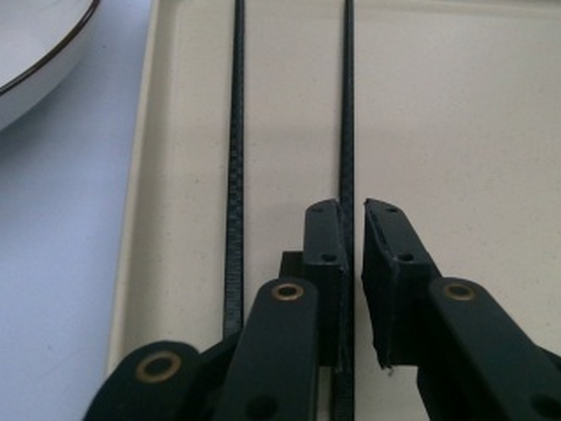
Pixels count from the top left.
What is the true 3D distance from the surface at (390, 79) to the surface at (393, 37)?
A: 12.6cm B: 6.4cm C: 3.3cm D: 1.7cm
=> C
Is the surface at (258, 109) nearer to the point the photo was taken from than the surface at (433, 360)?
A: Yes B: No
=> B
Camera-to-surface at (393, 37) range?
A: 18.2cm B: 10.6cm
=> A
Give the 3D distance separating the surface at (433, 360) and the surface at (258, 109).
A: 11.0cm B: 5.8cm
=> A
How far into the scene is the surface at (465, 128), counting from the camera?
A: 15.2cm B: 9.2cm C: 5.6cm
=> A
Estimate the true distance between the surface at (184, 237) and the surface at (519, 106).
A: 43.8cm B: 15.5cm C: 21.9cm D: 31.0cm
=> B
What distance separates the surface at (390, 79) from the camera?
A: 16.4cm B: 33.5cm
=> A
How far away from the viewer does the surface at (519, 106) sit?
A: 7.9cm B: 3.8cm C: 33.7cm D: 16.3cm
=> D
